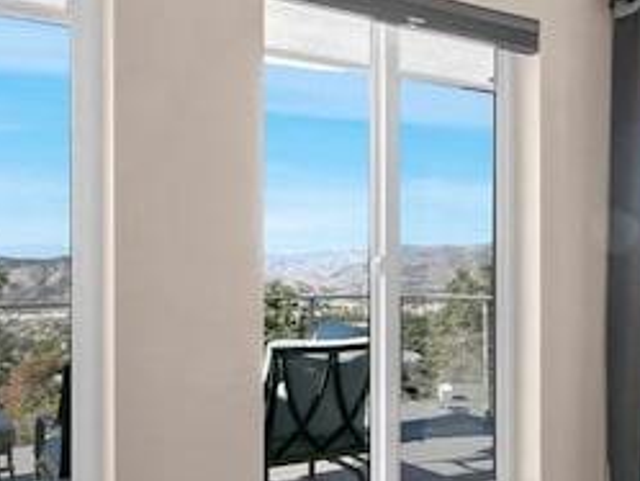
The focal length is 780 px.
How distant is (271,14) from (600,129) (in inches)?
48.3

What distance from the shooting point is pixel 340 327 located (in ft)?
8.57

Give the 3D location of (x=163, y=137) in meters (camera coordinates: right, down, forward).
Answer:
(-0.39, -0.26, 2.01)

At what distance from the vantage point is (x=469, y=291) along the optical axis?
2.63 meters

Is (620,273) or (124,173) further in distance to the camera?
(620,273)

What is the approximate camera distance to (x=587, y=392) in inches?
105

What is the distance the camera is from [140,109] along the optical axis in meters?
1.99

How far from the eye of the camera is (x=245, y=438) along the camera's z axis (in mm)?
2095

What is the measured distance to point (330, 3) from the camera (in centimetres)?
221

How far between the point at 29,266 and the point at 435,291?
1246 millimetres

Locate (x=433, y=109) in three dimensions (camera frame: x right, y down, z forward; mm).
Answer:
(385, -436, 2576)

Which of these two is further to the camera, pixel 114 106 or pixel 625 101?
pixel 625 101

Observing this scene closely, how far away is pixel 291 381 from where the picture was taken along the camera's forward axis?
290cm

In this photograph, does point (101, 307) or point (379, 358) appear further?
point (379, 358)

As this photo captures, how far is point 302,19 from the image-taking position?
240 cm

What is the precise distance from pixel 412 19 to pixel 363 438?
4.60 ft

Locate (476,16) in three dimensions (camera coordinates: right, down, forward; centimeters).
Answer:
(50, -71, 245)

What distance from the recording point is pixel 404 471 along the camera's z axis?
8.17ft

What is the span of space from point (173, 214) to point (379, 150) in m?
0.76

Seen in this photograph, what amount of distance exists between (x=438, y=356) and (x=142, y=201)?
1.14 metres

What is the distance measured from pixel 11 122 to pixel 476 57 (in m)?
1.48
